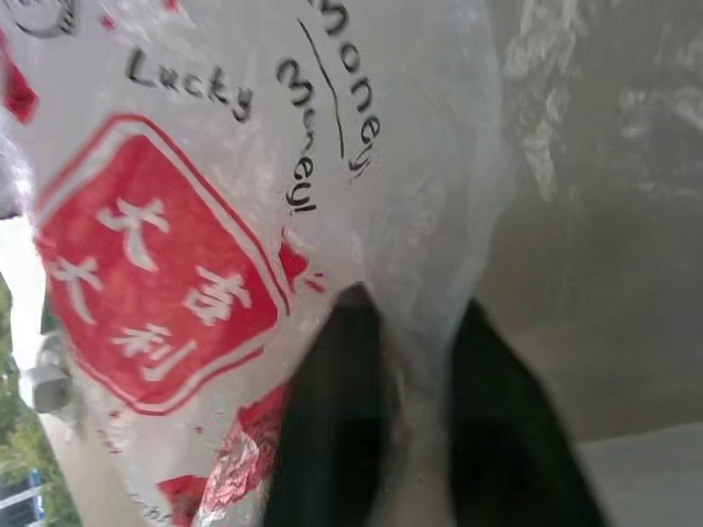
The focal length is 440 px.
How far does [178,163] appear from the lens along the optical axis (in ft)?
0.441

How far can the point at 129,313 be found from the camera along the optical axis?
159 mm

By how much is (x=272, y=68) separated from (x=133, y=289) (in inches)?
3.76

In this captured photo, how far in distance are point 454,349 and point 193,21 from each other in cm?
10.8

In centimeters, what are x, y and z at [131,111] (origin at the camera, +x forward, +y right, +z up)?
(13.3, -6.8, 4.8)

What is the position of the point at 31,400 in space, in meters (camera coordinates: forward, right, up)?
(0.389, -0.290, -0.124)

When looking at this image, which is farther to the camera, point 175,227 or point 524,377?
point 175,227

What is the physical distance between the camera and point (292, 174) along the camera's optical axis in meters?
0.115

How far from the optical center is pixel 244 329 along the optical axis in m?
0.146

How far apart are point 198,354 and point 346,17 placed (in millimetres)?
120

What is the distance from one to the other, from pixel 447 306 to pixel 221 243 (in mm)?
90

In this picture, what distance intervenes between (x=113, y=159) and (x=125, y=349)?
0.074 m

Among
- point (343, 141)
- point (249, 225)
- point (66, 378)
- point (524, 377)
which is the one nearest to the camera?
point (524, 377)

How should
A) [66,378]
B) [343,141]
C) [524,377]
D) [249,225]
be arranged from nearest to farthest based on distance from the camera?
[524,377], [343,141], [249,225], [66,378]

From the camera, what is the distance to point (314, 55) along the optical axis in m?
0.099

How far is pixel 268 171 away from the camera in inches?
4.75

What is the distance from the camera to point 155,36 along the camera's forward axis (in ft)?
0.393

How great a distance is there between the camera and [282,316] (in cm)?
13.7

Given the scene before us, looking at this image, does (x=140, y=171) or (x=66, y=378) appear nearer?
(x=140, y=171)

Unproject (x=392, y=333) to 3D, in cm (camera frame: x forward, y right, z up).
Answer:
(7.3, 0.7, -1.2)

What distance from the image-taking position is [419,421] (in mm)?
72

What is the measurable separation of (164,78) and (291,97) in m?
0.046

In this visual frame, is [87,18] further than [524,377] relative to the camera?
Yes
